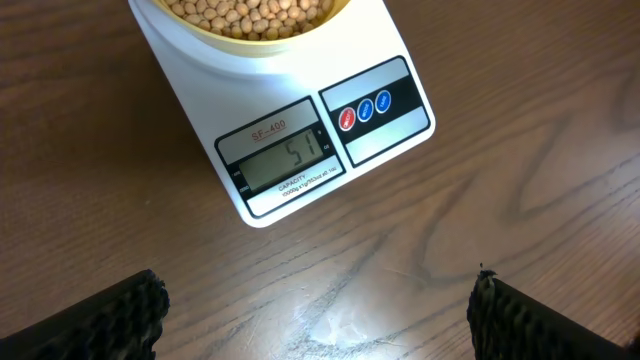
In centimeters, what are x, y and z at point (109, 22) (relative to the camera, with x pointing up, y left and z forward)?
(10.1, 13.6, 20.5)

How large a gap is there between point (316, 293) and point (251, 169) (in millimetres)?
96

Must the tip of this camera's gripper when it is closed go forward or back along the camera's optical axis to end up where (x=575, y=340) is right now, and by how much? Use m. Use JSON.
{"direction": "back", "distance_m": 0.033}

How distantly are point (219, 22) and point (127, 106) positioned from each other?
0.287ft

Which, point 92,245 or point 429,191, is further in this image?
point 429,191

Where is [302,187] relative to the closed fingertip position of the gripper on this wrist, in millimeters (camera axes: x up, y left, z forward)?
(29, 12, 114)

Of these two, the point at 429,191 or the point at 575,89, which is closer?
the point at 429,191

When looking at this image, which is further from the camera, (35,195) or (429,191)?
(429,191)

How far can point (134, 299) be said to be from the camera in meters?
0.083

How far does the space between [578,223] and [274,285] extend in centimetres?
25.9

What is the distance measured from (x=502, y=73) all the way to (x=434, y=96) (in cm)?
6.8

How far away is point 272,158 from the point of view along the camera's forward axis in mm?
203

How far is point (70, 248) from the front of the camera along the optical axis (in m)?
0.192

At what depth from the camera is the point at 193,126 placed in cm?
19.1

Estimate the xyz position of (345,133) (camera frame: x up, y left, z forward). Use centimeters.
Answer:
(3.1, -1.5, 21.5)

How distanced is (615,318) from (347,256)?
24.7 cm

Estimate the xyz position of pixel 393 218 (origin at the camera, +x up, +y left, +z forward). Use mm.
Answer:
(-28, -52, 238)

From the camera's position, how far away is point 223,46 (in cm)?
16.8

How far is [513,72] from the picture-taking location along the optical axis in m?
0.269

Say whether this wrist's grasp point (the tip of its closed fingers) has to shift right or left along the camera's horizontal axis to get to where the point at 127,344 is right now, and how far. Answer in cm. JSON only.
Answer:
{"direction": "left", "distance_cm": 4.9}

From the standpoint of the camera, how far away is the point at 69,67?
198mm

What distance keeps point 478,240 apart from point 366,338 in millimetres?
114

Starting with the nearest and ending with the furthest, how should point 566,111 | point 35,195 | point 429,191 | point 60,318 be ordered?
point 60,318, point 35,195, point 429,191, point 566,111

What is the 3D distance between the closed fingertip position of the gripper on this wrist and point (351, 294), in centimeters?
14.2

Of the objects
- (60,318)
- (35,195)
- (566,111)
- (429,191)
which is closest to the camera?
(60,318)

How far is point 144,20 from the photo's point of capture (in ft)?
0.613

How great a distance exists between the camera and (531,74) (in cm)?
27.3
